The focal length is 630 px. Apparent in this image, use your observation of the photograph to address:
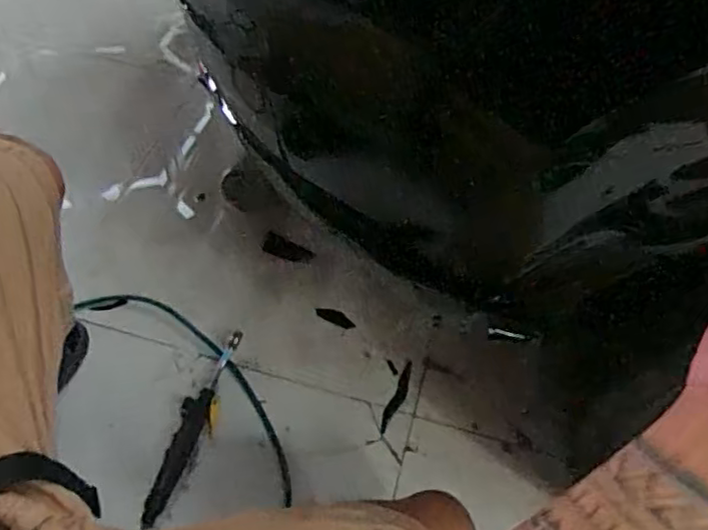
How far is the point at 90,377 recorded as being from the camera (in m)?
0.90

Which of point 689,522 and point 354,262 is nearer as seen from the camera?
point 689,522

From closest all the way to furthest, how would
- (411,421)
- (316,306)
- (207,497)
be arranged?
1. (207,497)
2. (411,421)
3. (316,306)

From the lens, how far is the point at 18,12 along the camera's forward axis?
1.50 metres

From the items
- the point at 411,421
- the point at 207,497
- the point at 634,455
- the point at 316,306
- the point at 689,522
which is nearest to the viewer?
the point at 689,522

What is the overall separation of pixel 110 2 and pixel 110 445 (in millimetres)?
1071

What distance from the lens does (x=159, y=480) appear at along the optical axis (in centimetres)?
81.2

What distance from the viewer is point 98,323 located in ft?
3.13

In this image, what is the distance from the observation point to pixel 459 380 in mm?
912

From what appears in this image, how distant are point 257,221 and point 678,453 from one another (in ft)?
2.70

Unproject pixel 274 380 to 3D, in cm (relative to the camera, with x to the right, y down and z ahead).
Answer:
(-11.6, 17.0, 92.6)

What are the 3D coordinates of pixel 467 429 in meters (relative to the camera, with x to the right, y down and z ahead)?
(0.153, 0.224, 0.870)

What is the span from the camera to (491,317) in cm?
93.2

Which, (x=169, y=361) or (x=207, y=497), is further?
(x=169, y=361)

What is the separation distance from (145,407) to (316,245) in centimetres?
36.1

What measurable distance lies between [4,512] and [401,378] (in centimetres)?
57.9

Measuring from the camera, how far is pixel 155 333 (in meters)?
0.94

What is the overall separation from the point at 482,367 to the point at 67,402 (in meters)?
0.59

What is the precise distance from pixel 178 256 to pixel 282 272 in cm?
18.3

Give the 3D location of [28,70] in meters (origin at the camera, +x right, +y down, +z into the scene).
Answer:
(-0.763, -0.457, 1.456)

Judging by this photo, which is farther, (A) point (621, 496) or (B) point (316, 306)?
(B) point (316, 306)

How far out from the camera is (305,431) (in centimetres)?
87.7

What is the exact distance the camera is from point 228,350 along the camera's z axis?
3.003 feet
